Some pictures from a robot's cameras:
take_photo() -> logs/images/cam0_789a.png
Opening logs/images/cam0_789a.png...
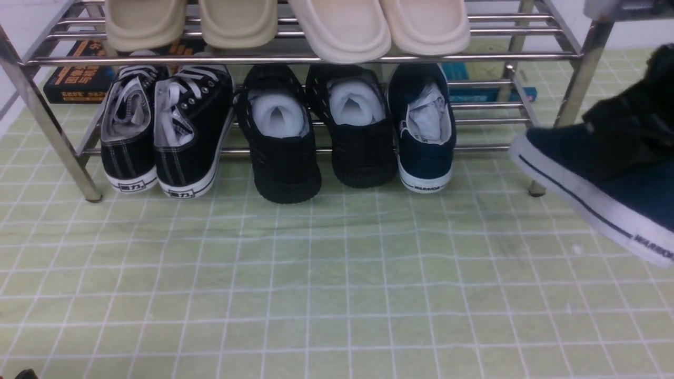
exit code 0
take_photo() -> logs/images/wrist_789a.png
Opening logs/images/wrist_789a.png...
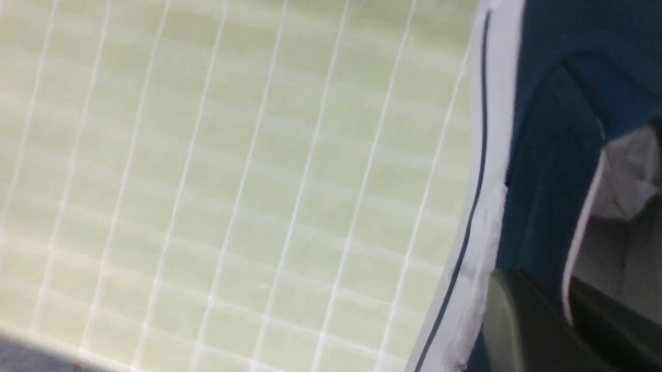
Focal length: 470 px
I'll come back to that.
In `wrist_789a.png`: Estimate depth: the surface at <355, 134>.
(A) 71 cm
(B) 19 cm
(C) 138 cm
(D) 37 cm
D
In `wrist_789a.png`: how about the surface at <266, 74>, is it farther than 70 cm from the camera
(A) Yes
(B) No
B
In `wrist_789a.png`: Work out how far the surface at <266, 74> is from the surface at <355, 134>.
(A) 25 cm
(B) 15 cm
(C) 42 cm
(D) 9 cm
D
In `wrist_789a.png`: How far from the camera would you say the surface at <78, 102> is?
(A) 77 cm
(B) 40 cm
B
